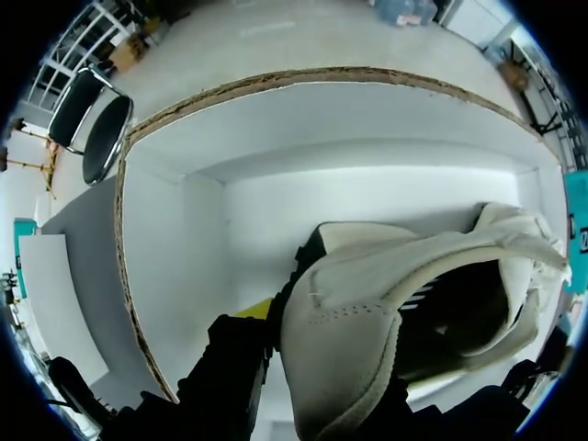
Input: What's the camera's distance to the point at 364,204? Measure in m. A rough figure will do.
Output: 0.14 meters
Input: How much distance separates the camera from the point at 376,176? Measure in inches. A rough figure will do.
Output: 6 inches
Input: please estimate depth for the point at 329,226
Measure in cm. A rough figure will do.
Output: 14 centimeters
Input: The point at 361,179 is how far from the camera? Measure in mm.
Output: 141 millimeters
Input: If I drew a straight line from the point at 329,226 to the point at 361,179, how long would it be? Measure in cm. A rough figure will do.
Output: 5 centimeters
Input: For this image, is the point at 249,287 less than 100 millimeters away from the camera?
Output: No
